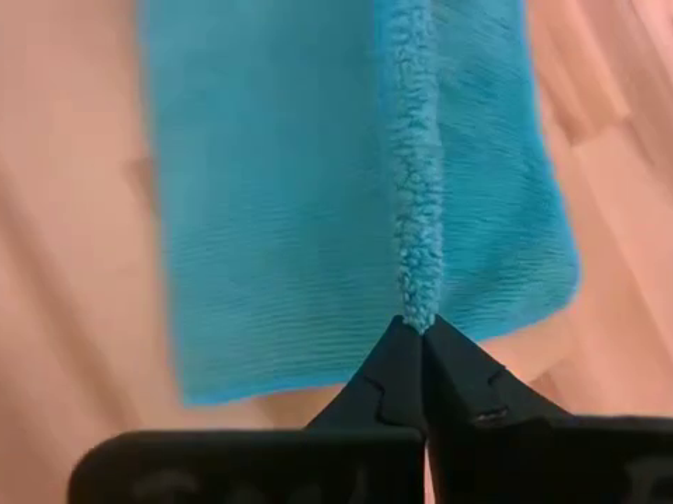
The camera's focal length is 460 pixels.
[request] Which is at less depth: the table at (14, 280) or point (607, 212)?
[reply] the table at (14, 280)
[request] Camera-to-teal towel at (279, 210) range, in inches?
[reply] 6.4 inches
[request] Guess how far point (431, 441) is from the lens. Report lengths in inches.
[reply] 3.3 inches
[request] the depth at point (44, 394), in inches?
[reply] 5.8 inches
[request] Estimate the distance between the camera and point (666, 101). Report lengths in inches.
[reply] 8.9 inches
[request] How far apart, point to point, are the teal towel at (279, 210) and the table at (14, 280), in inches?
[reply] 3.4 inches
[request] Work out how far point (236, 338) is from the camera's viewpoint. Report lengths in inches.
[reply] 6.2 inches
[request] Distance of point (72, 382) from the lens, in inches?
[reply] 5.9 inches
